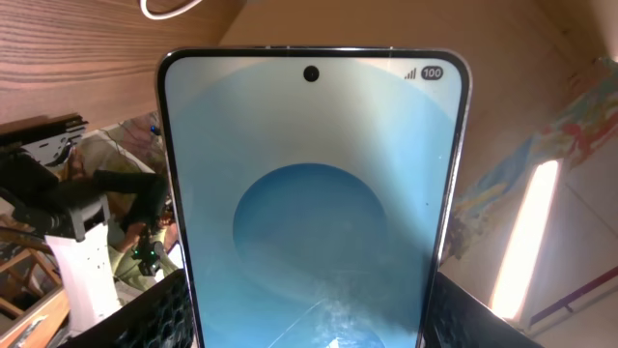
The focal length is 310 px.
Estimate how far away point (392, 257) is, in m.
0.083
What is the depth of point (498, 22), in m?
0.689
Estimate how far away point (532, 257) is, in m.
2.382
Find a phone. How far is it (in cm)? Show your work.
Location: (312, 131)
Opposite edges: (174, 197), (451, 197)
Apparent span = 451 − 174 = 277 px
Actual span ≈ 7.0 cm
Distance from the camera = focal length × actual span / apparent span = 310 × 7.0 / 277 = 7.8 cm
